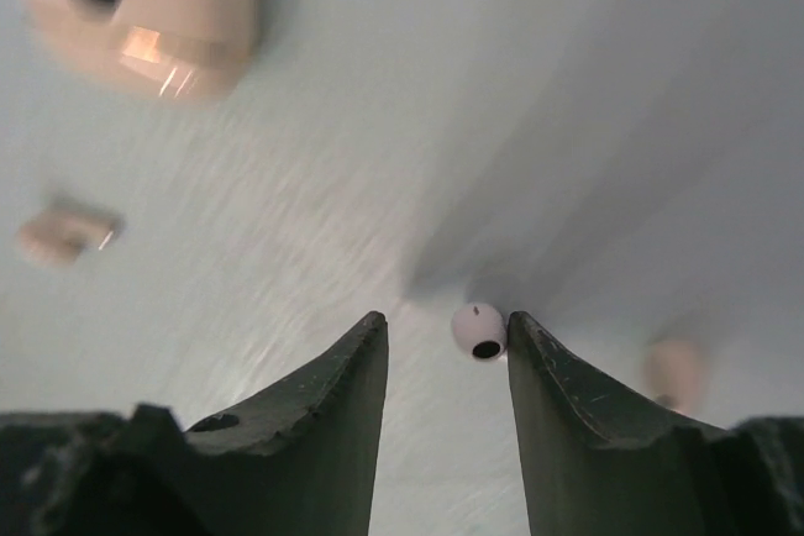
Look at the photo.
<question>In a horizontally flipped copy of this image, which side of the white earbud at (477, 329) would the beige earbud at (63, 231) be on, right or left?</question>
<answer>Right.</answer>
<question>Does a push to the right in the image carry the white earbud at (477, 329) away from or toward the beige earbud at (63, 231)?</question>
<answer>Away from.</answer>
